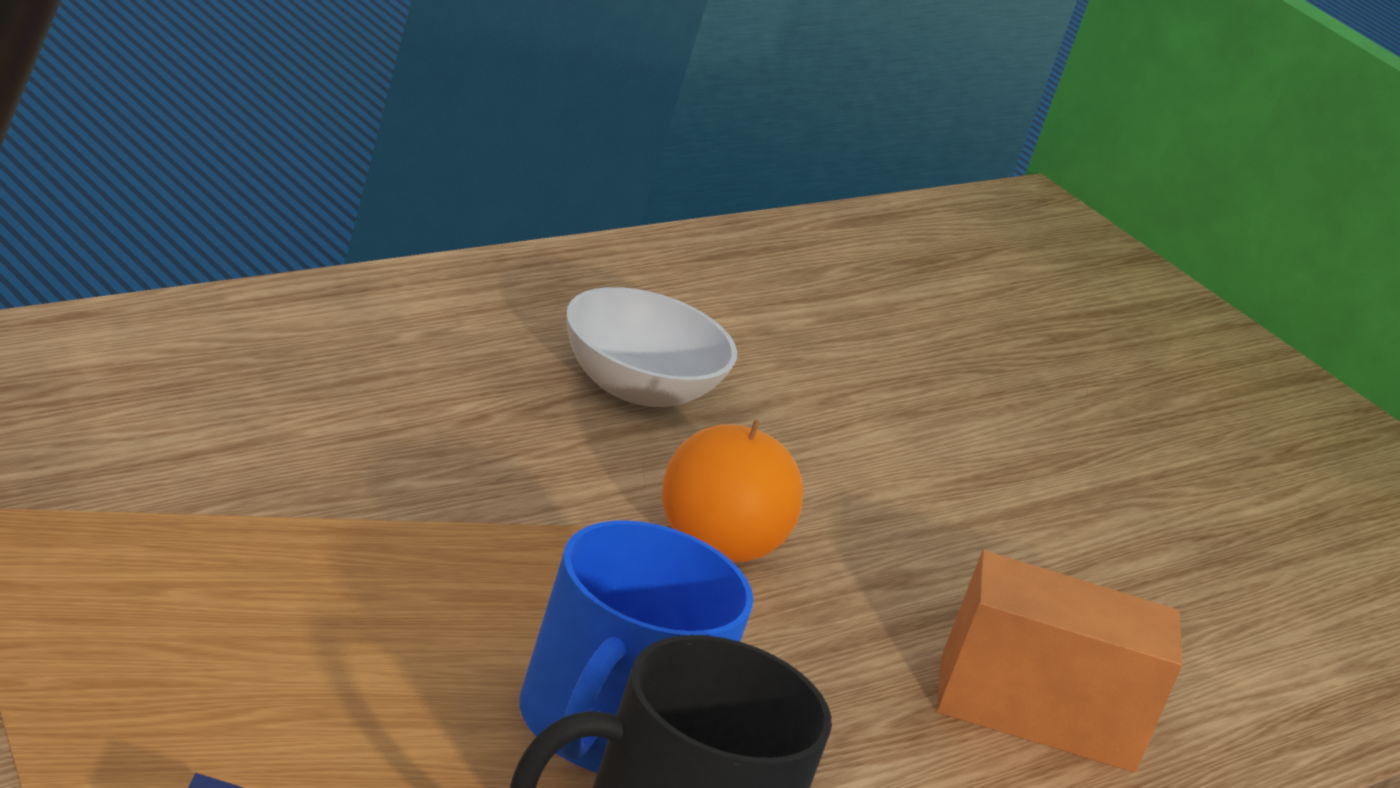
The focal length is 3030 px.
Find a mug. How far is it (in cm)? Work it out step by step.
Position in the image: (609, 641)
Endpoints: (529, 663), (718, 551)
Size in pixels = √((718 − 529)² + (663 − 551)²) = 220 px
True size ≈ 9.7 cm
Depth = focal length × true size / size in pixels = 3030 × 9.7 / 220 = 133.6 cm
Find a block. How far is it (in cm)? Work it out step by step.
Position in the image: (1060, 661)
Endpoints: (952, 628), (1168, 694)
Size in pixels = √((1168 − 952)² + (694 − 628)²) = 226 px
True size ≈ 10.4 cm
Depth = focal length × true size / size in pixels = 3030 × 10.4 / 226 = 139.4 cm
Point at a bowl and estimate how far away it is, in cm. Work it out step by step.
Position in the image: (648, 346)
Endpoints: (567, 322), (726, 375)
Size in pixels = √((726 − 567)² + (375 − 322)²) = 168 px
True size ≈ 9.2 cm
Depth = focal length × true size / size in pixels = 3030 × 9.2 / 168 = 165.9 cm
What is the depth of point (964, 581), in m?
1.53
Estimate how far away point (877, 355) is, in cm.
172.2
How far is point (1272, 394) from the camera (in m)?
1.82
